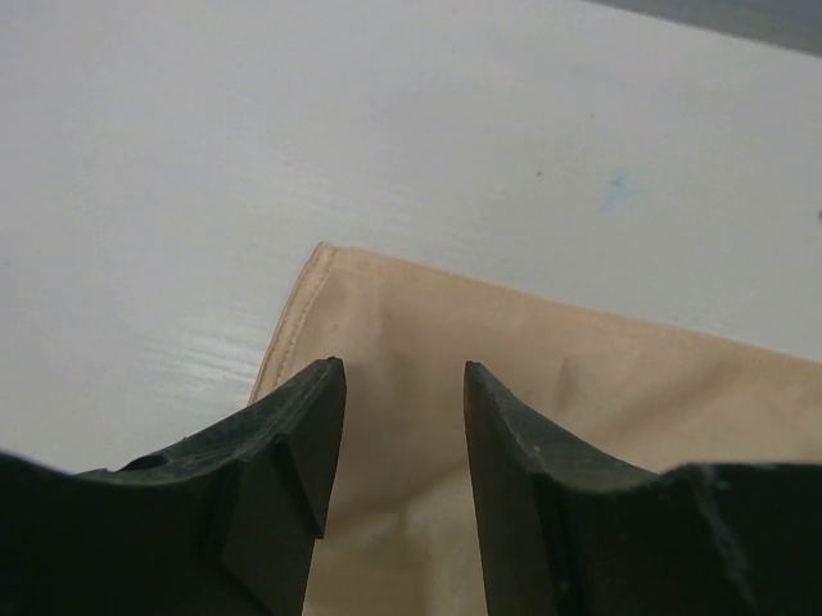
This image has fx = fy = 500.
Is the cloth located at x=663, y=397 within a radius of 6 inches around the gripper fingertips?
yes
